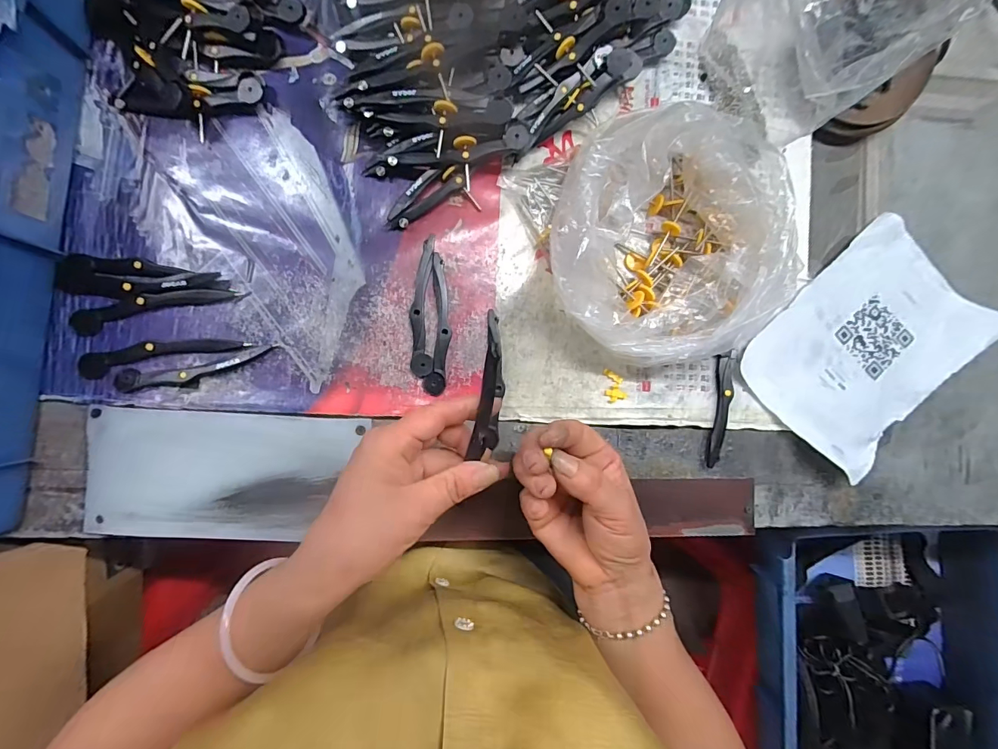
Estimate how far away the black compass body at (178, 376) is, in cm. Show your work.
Opposite edges: (79, 362), (281, 346)
Real span: about 15.4 cm
Apparent span = sqrt((281 - 79)^2 + (362 - 346)^2) = 203 px
Focal length: about 430 px
Distance = focal length * real span / apparent span = 430 * 15.4 / 203 = 32.6 cm
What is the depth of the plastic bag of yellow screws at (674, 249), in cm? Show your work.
Opposite edges: (674, 103), (674, 363)
Real span: about 20.2 cm
Apparent span = 363 - 103 = 260 px
Distance = focal length * real span / apparent span = 430 * 20.2 / 260 = 33.4 cm
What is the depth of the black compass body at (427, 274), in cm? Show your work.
Opposite edges: (430, 236), (433, 396)
Real span: about 12.9 cm
Apparent span = sqrt((433 - 430)^2 + (396 - 236)^2) = 160 px
Distance = focal length * real span / apparent span = 430 * 12.9 / 160 = 34.7 cm
